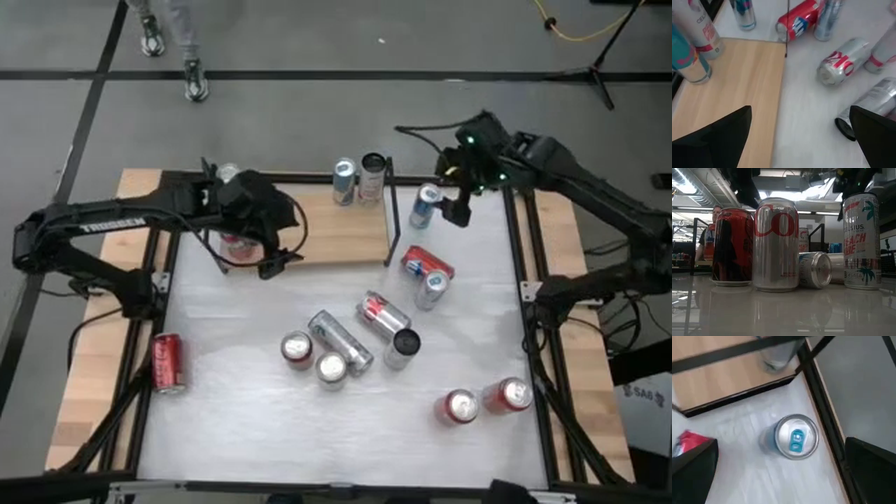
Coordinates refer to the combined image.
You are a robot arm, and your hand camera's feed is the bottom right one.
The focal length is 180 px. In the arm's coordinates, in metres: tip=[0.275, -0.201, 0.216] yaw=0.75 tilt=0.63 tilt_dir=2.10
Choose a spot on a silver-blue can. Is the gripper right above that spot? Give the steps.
Silver-blue can: pixel (796, 437)
Spot straight below the gripper: (749, 460)
Gap right in the picture ≈ 0.040 m
Gap up in the picture ≈ 0.021 m
Picture right, in the arm's axes = (cos(yaw), sin(yaw)) = (cos(0.75), sin(0.75)) = (0.732, 0.682)
Picture up, in the arm's axes = (-sin(yaw), cos(yaw)) = (-0.682, 0.732)
Move = gap right × picture right + gap up × picture up = 0.040 × (0.732, 0.682) + 0.021 × (-0.682, 0.732) = (0.015, 0.043) m
Target = tip + move = (0.275, -0.201) + (0.015, 0.043) = (0.290, -0.158) m
Length of the move = √(0.015² + 0.043²) = 0.046 m
Lined up (within 0.02 m)? 0.046 ≥ 0.02, so no
